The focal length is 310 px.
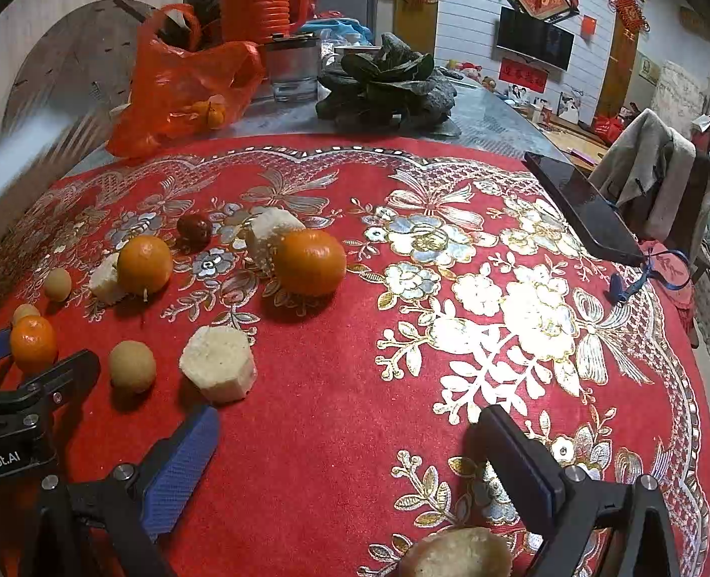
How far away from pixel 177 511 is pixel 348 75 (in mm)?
403

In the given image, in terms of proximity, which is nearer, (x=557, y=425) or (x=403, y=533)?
(x=403, y=533)

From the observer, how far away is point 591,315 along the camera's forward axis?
0.146m

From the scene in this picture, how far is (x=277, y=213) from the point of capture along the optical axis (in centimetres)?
15.4

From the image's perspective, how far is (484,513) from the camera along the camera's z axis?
8.4 cm

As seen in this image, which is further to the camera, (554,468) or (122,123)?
(122,123)

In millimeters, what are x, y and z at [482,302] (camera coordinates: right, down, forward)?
(66, 6, 150)

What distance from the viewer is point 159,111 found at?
0.263 m

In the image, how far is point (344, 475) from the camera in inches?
3.78

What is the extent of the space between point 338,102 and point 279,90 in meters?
0.137

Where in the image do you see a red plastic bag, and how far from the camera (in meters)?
(183, 87), 0.352 meters

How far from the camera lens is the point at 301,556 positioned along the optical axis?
0.074 m

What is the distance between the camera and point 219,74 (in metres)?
0.329

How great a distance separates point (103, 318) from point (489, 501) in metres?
0.218

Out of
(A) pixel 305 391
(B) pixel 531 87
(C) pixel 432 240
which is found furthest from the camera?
(B) pixel 531 87

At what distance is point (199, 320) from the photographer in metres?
0.140

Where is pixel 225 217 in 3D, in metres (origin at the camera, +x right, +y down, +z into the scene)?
(-0.090, -0.051, 0.198)
